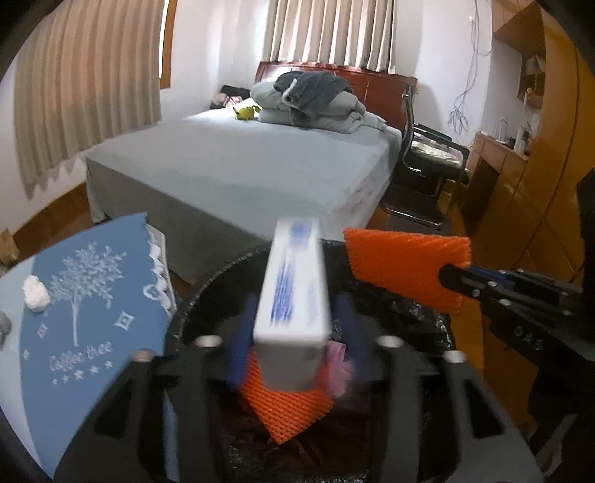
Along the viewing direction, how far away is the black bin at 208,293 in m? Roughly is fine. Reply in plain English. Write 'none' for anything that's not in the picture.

The black bin at 208,293 sits about 0.26 m away.

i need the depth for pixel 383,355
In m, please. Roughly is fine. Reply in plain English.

It's 0.07 m away.

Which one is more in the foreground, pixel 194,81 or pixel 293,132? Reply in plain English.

Pixel 293,132, it seems.

